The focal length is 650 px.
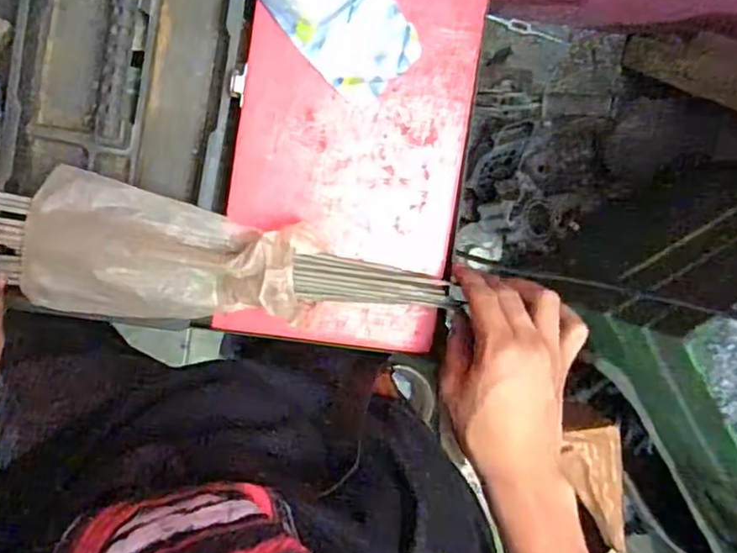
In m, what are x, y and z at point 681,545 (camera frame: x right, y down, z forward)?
(0.553, 0.474, 1.274)

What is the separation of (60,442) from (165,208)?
7.07 inches

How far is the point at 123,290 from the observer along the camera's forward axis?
457mm

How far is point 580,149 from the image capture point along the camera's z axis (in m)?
1.251

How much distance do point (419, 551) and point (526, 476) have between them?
0.349 feet

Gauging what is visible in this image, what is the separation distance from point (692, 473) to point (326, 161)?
2.553 feet

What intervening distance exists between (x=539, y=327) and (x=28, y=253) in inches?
14.62

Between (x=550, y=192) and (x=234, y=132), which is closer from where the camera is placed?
(x=234, y=132)

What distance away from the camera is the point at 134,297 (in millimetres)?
460

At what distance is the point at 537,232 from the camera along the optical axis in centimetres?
120.7

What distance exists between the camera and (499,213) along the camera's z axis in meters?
1.203

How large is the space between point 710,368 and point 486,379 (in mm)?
504

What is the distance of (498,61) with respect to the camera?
1.294 metres

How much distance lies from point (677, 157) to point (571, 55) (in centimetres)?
28.1

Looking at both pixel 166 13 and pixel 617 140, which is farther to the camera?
pixel 617 140

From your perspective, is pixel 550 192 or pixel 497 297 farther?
pixel 550 192

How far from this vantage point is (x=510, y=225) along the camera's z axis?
3.924ft

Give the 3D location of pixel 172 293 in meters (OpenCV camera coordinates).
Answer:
(-0.142, 0.011, 0.459)

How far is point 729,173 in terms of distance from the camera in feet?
3.884

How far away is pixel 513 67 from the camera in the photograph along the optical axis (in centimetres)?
130.2

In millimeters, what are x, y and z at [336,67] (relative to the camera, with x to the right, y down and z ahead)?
(-25, -161, 485)
